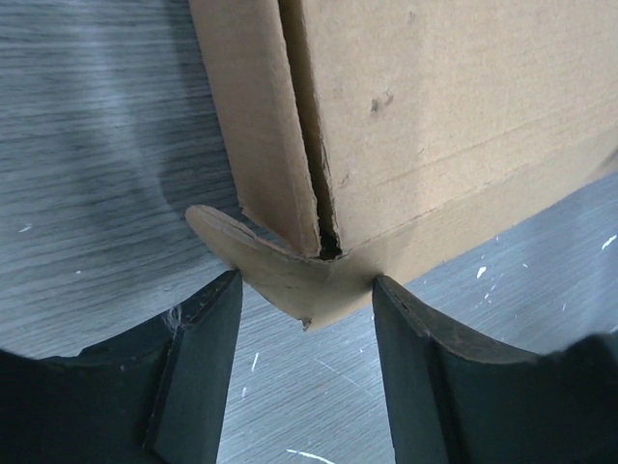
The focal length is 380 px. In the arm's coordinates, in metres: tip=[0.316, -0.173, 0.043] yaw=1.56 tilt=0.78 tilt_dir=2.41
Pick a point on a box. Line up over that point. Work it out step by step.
Box: pixel (398, 130)
Where the gripper would land: (303, 276)
Error right in the image: about 0.012 m
Error up in the image: about 0.057 m
Image right, in the arm's axes = (cos(yaw), sin(yaw)) = (cos(1.56), sin(1.56)) = (0.011, 1.000)
Image up, in the arm's axes = (-sin(yaw), cos(yaw)) = (-1.000, 0.011)
Move = error right * image right + error up * image up = 0.012 * (0.011, 1.000) + 0.057 * (-1.000, 0.011) = (-0.057, 0.013) m
New position = tip + move = (0.316, -0.173) + (-0.057, 0.013) = (0.259, -0.160) m
Distance to move = sqrt((-0.057)^2 + 0.013^2) = 0.058 m
Lined up to begin with (within 0.02 m)? 0.058 >= 0.02, so no
